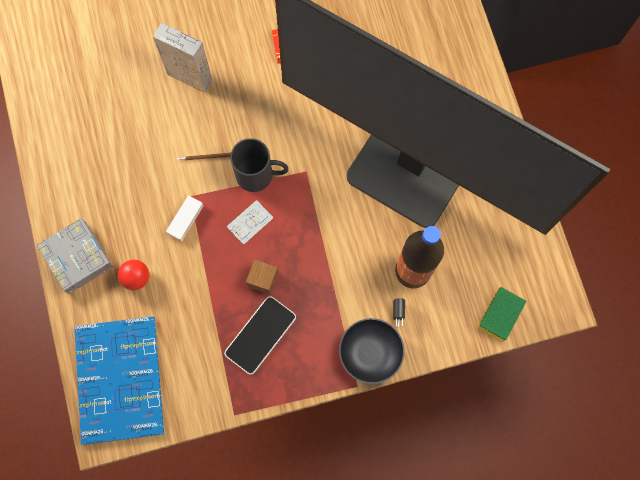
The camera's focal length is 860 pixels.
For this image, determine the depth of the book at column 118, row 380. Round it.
173 cm
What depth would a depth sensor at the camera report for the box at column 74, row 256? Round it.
177 cm
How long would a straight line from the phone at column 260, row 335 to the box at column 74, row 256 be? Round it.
41 cm
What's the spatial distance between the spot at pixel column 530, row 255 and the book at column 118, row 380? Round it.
89 cm
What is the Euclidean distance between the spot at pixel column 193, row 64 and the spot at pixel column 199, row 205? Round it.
29 cm
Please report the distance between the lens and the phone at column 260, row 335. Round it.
176 cm
